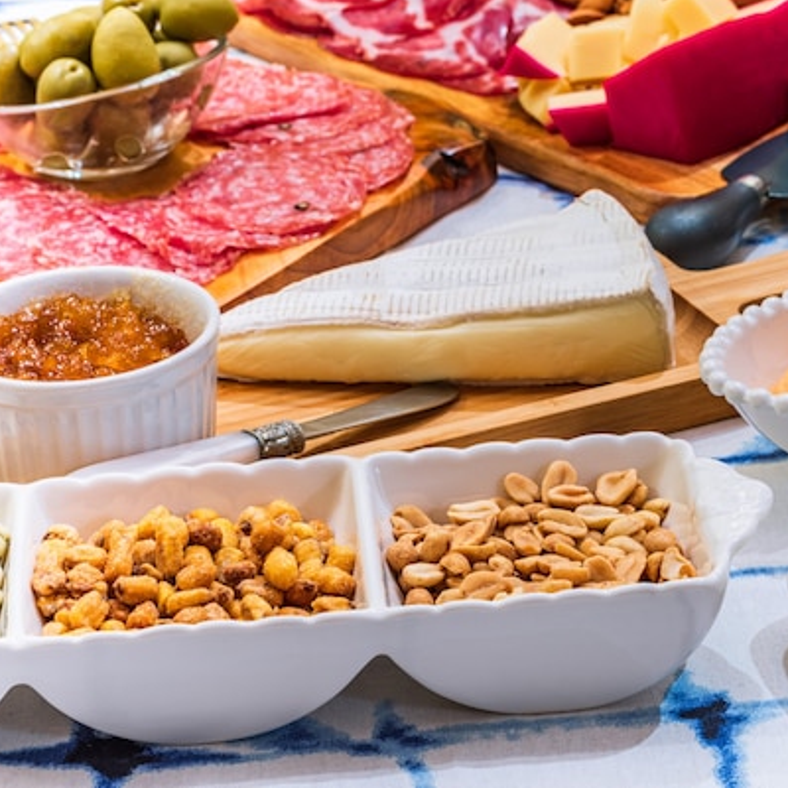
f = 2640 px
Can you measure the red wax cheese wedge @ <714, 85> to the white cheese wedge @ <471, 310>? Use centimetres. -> 22.5
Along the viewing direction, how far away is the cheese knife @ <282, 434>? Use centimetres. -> 86.7
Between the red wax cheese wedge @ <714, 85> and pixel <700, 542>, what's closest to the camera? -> pixel <700, 542>
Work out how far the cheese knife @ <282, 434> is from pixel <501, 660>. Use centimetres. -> 14.9
